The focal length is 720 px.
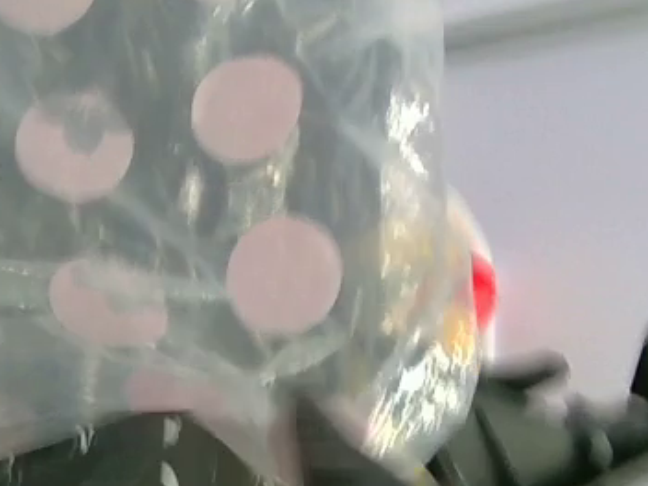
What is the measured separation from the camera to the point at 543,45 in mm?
881

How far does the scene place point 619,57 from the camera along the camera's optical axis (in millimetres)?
844

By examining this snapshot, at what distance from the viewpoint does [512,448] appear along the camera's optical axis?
1.005 ft

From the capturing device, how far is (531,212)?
0.842 m

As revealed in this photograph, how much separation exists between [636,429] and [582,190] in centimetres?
53.9

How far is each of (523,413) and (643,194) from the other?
55.7 cm

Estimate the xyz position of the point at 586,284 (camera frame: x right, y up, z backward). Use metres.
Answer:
(0.278, -0.046, -0.801)

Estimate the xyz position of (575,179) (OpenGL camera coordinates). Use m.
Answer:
(0.273, 0.067, -0.832)

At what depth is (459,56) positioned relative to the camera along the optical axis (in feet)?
3.018

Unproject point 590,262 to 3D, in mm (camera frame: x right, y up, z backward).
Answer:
(282, -23, -805)

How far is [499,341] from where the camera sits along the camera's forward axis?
2.700 feet

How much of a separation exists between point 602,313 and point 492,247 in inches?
5.42

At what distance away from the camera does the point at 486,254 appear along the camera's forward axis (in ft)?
2.700

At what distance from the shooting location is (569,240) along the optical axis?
81.8cm

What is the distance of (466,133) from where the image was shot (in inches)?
35.17
